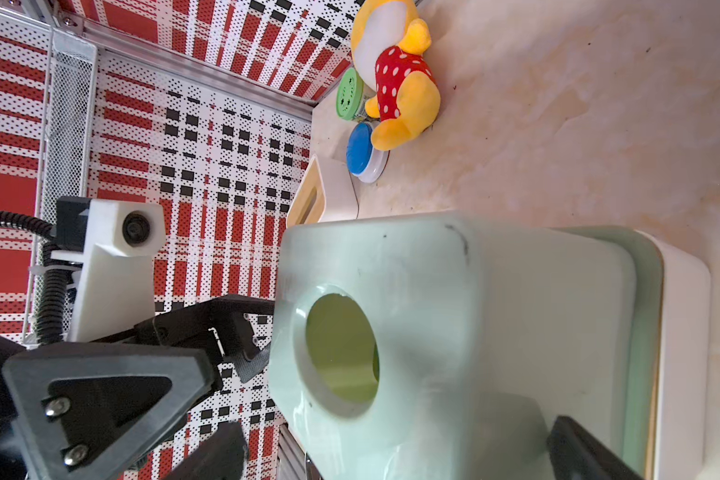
(1) how far to the plush toy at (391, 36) from the fingertips
Answer in metres. Round it.
Solution: ~0.40 m.
(2) From the tips of the fingers, how far is it to the blue disc (metres)? Round it.
Solution: ~0.45 m.
